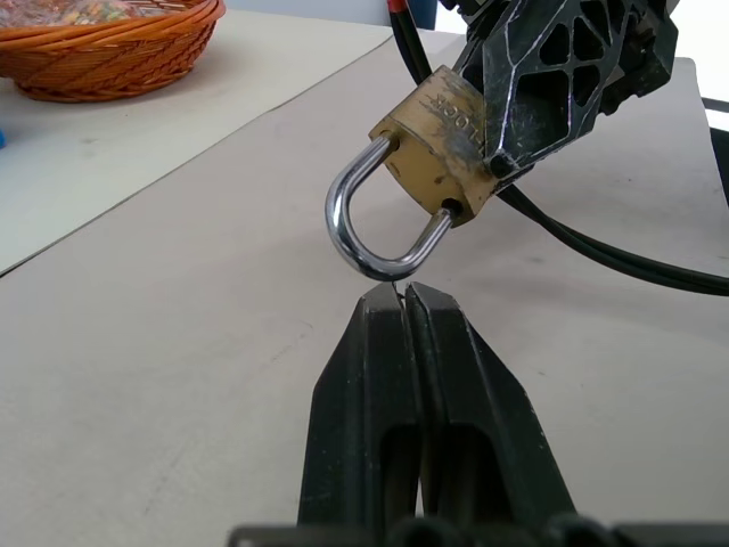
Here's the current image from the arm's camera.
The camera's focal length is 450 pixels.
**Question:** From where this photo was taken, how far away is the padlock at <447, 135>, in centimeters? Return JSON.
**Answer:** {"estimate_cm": 10.4}

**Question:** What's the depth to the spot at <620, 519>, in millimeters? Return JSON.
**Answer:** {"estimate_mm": 147}

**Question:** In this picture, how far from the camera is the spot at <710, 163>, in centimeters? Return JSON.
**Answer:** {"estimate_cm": 33.6}

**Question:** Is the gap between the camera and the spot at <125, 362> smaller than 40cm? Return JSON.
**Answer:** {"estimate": true}

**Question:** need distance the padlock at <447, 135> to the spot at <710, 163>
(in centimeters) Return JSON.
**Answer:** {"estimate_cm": 34.3}

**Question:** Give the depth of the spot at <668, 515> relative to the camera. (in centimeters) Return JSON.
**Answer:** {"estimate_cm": 14.8}

